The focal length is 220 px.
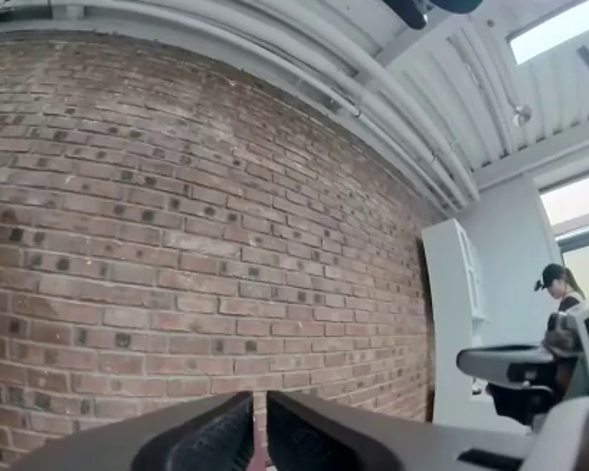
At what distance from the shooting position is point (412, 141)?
1.60m

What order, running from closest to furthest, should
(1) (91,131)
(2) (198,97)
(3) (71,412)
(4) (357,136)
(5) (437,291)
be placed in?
1. (3) (71,412)
2. (1) (91,131)
3. (2) (198,97)
4. (5) (437,291)
5. (4) (357,136)

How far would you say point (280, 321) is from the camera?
67.4cm

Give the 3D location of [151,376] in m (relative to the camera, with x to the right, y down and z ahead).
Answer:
(-0.349, 0.343, 0.389)

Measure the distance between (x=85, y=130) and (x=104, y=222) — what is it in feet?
1.19

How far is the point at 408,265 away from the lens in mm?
1399

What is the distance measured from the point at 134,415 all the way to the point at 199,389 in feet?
0.61

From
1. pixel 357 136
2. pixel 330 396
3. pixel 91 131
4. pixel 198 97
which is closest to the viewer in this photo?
pixel 91 131

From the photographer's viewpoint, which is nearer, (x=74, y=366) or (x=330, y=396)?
(x=74, y=366)

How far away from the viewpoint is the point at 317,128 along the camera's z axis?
1.29 m

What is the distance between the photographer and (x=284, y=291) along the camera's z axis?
28.70 inches

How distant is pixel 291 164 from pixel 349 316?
715mm

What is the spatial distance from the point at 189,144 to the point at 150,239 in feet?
1.29

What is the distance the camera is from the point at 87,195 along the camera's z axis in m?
0.45

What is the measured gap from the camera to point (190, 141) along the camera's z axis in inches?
28.64

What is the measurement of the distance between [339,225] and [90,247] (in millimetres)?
973

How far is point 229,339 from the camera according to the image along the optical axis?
0.55 meters

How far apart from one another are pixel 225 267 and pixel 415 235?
60.63 inches

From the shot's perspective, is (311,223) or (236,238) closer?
(236,238)

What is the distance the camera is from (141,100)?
670 millimetres

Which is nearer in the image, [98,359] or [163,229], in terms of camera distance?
[98,359]

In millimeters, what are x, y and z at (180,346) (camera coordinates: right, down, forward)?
(-294, 284, 464)

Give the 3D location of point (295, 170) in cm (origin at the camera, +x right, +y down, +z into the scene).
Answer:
(1.0, -29.6, 100.5)
